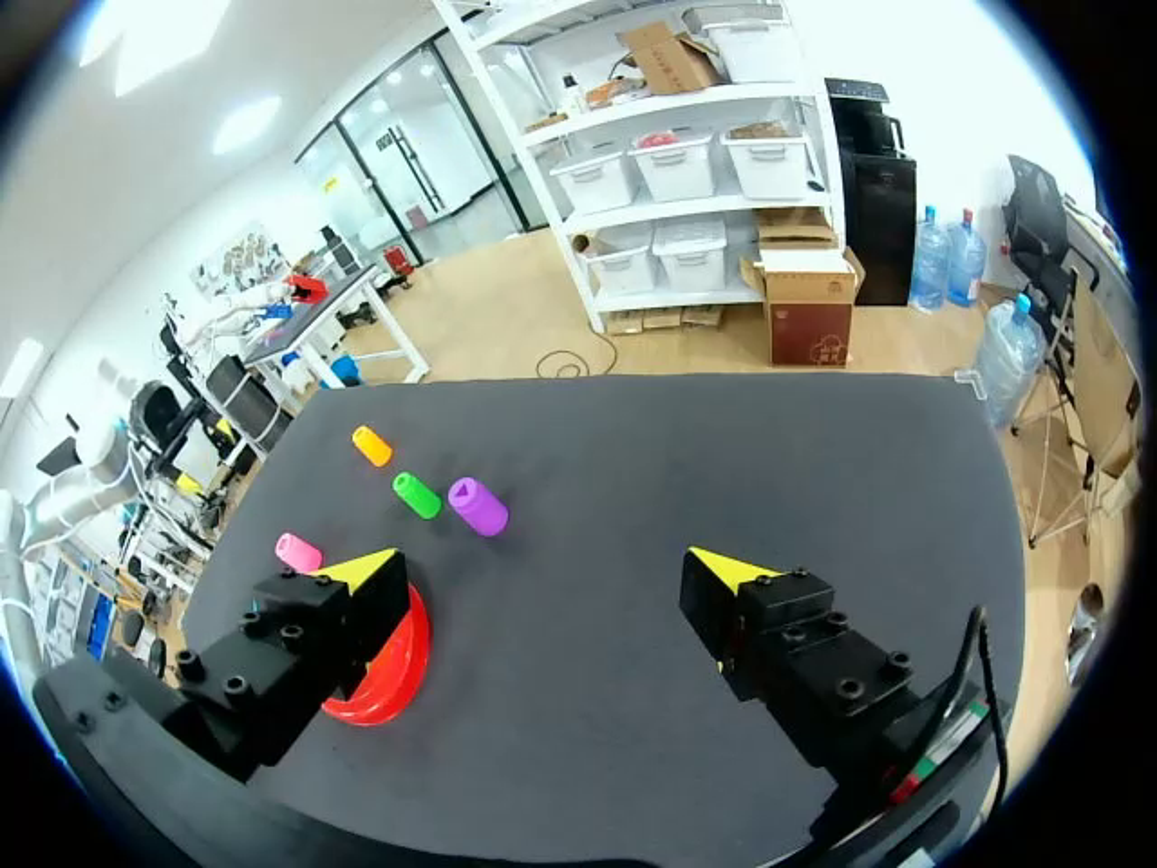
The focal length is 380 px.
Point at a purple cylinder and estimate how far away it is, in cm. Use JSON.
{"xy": [479, 509], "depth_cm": 33.3}
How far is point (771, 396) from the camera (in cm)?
33.3
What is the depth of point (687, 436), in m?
0.344
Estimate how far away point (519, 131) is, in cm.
117.5
